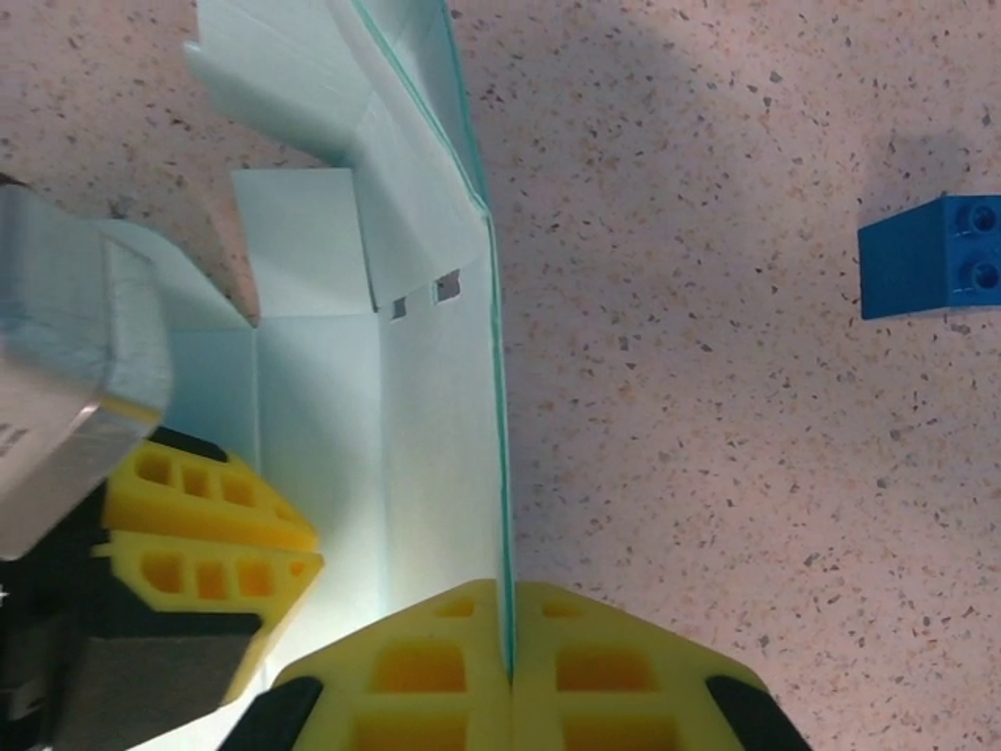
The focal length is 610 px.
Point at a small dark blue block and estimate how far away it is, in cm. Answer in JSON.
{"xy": [939, 257], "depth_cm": 17.4}
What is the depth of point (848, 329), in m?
0.209
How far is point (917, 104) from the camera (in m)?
0.212
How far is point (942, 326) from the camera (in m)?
0.212
